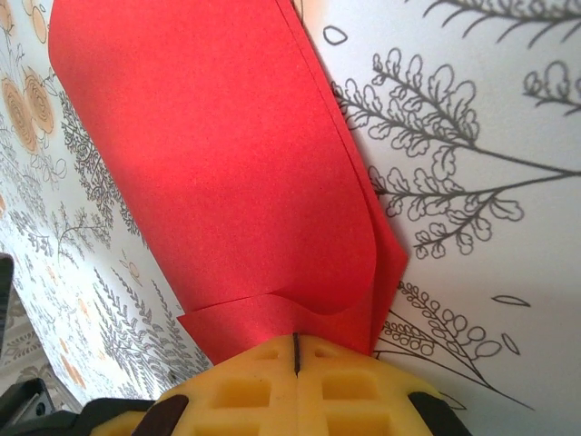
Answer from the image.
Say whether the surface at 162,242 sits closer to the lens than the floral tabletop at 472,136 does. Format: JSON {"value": false}
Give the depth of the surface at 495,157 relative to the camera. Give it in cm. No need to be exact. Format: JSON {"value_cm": 5}
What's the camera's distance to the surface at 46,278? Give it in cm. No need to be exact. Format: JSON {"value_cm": 30}
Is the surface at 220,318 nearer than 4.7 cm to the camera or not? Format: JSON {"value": false}
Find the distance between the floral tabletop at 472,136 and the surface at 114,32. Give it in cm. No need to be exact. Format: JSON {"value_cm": 9}
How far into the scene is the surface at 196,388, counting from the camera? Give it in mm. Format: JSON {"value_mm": 64}
